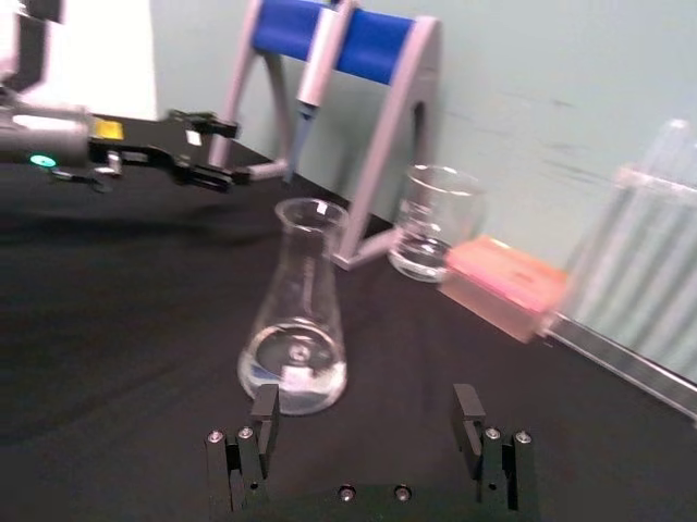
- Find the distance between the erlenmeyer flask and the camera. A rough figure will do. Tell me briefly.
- I'd estimate 29 cm.
